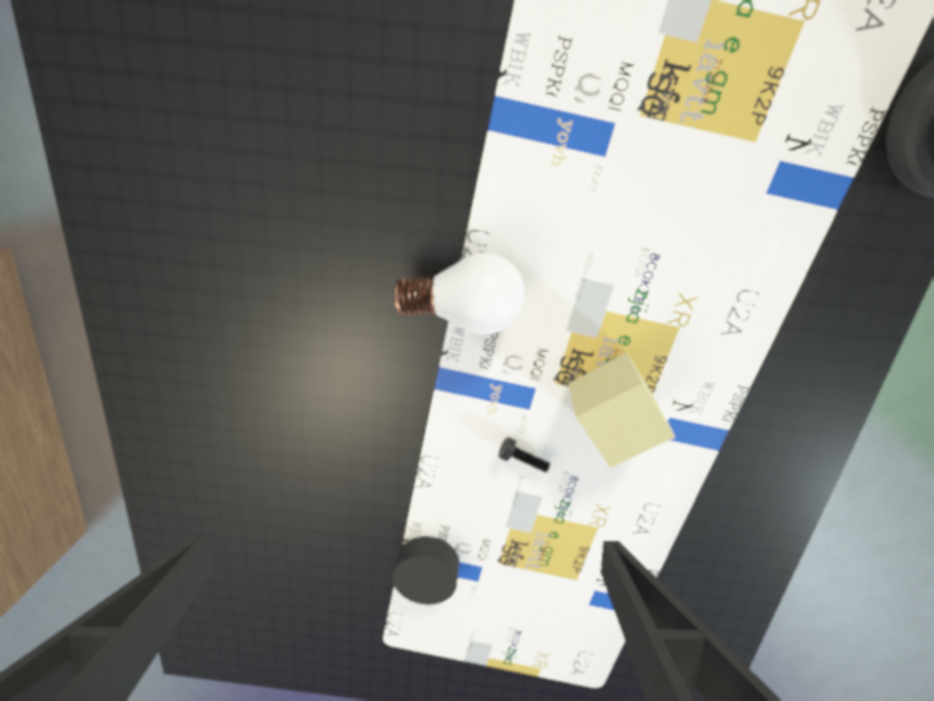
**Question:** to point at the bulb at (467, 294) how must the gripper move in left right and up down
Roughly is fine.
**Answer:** 2 cm to the right, 2 cm up

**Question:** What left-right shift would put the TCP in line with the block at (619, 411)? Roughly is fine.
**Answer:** 12 cm to the right

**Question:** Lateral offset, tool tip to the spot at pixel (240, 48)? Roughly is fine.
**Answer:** 13 cm to the left

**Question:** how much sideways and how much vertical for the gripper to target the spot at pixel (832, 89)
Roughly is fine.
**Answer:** 23 cm to the right, 14 cm up

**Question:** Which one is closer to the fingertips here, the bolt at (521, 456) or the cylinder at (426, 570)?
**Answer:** the bolt

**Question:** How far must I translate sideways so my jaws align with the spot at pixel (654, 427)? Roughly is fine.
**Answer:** 14 cm to the right

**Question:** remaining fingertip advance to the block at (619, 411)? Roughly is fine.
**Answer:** 24 cm

